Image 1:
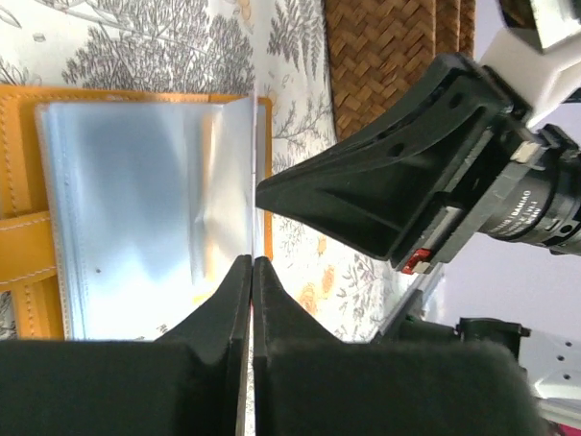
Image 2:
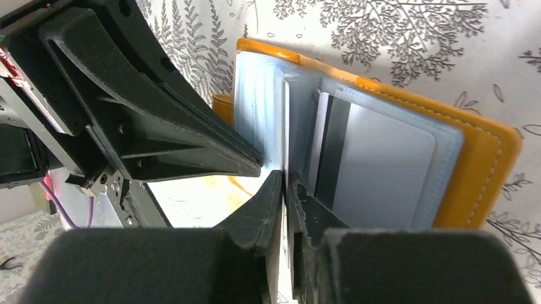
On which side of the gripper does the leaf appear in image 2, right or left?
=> right
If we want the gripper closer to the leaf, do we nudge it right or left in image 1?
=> left
